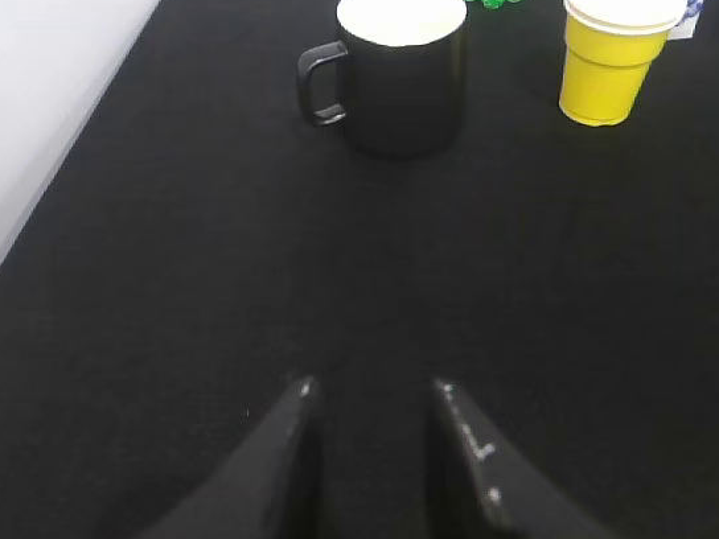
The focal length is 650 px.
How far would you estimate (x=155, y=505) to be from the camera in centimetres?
28.5

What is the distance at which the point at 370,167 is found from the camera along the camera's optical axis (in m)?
0.42

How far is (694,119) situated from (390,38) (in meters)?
0.22

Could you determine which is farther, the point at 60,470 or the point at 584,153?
the point at 584,153

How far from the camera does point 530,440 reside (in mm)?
299

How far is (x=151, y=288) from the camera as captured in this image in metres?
0.36

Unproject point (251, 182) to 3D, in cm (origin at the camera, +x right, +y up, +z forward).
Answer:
(-6.9, 5.6, 41.7)

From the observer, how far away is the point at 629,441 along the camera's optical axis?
0.30m

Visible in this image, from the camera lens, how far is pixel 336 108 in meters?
0.45

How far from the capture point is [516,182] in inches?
16.16

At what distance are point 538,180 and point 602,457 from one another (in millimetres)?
184

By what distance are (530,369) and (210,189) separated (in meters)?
0.23

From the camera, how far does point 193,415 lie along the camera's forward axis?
312 millimetres

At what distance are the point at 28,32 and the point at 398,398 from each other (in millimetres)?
345

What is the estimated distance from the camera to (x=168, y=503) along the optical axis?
0.933 feet

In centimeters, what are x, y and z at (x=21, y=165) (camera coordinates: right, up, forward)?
(-22.6, 7.0, 43.6)

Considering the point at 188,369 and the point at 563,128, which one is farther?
the point at 563,128

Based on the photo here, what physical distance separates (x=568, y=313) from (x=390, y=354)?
0.320 ft

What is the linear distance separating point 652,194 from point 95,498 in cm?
34.7

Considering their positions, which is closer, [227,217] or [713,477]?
[713,477]

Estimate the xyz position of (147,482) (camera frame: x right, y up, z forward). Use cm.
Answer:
(-9.4, -9.4, 29.1)
